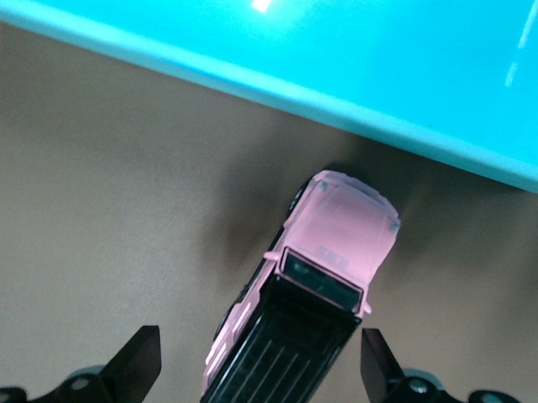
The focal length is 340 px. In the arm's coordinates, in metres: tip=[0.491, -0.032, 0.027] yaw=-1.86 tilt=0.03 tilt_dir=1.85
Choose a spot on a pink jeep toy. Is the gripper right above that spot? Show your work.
Pink jeep toy: pixel (302, 333)
Going straight down, the gripper lands at: (263, 335)
Gap right in the picture ≈ 0.018 m
Gap up in the picture ≈ 0.015 m
Picture right, in the arm's axes = (cos(yaw), sin(yaw)) = (cos(-1.86), sin(-1.86)) = (-0.285, -0.958)
Picture up, in the arm's axes = (-sin(yaw), cos(yaw)) = (0.958, -0.285)
Move = gap right × picture right + gap up × picture up = 0.018 × (-0.285, -0.958) + 0.015 × (0.958, -0.285) = (0.009, -0.022) m
Target = tip + move = (0.491, -0.032) + (0.009, -0.022) = (0.500, -0.054) m
Length of the move = √(0.009² + (-0.022)²) = 0.024 m
Lined up (within 0.02 m)? 0.024 ≥ 0.02, so no
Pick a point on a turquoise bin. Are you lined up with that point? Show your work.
Turquoise bin: pixel (373, 48)
Going straight down, the gripper lands at: (263, 335)
Gap right in the picture ≈ 0.056 m
Gap up in the picture ≈ 0.140 m
Picture right, in the arm's axes = (cos(yaw), sin(yaw)) = (cos(-1.86), sin(-1.86)) = (-0.285, -0.958)
Picture up, in the arm's axes = (-sin(yaw), cos(yaw)) = (0.958, -0.285)
Move = gap right × picture right + gap up × picture up = 0.056 × (-0.285, -0.958) + 0.140 × (0.958, -0.285) = (0.118, -0.094) m
Target = tip + move = (0.491, -0.032) + (0.118, -0.094) = (0.609, -0.126) m
Length of the move = √(0.118² + (-0.094)²) = 0.151 m
Lined up (within 0.02 m)? 0.151 ≥ 0.02, so no
